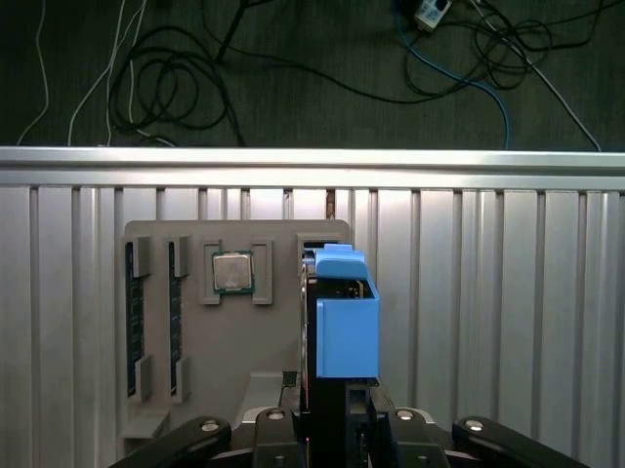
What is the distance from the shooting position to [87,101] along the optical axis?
1.21 metres

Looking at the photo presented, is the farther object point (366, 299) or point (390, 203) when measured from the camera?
point (390, 203)

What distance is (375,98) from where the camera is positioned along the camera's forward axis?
1195 millimetres

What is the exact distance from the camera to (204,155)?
14.18 inches

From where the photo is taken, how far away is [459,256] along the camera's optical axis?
1.195ft

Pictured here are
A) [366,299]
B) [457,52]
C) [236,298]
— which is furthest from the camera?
[457,52]

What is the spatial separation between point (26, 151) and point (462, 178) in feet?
1.34

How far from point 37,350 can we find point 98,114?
1064mm

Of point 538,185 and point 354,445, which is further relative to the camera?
point 538,185

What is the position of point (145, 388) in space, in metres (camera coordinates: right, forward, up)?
(-0.149, 0.343, -0.134)

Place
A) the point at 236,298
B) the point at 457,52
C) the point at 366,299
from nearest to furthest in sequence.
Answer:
the point at 366,299, the point at 236,298, the point at 457,52

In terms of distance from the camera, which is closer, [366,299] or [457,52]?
[366,299]

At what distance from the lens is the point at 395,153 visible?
360mm

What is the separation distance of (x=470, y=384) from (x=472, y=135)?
1015mm

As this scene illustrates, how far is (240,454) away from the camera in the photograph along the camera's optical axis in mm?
99

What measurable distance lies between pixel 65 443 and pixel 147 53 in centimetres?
117.3

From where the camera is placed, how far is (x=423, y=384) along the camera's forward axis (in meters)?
0.37

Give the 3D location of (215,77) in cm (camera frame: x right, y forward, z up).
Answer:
(-30.2, 119.5, 50.4)

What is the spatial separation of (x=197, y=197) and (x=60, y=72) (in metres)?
1.20

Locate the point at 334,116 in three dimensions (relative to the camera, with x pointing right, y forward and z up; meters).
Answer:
(0.068, 1.195, 0.381)

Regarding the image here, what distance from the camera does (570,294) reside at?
1.198 feet

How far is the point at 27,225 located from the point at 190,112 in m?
0.93

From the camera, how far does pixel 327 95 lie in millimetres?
1194
